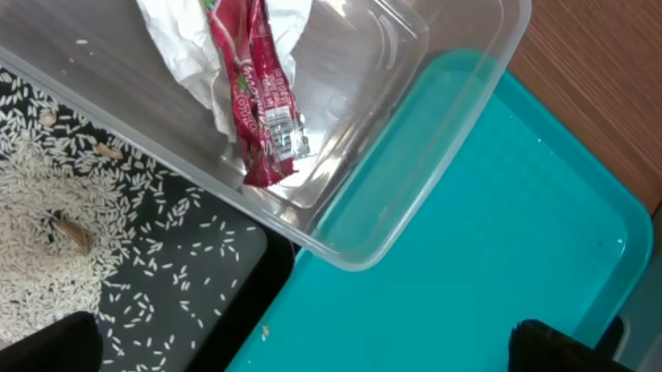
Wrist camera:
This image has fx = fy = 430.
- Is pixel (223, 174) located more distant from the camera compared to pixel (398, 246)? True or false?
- false
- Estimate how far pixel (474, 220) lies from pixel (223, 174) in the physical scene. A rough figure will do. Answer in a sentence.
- I'd say 0.21 meters.
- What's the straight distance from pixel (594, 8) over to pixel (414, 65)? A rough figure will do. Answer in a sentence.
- That's roughly 0.20 meters.
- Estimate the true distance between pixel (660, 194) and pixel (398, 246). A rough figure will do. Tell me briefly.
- About 0.29 meters apart.
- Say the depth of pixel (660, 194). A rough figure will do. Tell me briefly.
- About 0.44 meters from the camera.
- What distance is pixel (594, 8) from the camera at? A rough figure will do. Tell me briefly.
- 0.39 meters from the camera.
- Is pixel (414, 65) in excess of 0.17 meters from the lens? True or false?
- true
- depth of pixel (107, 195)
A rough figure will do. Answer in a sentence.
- It's about 0.27 meters away.
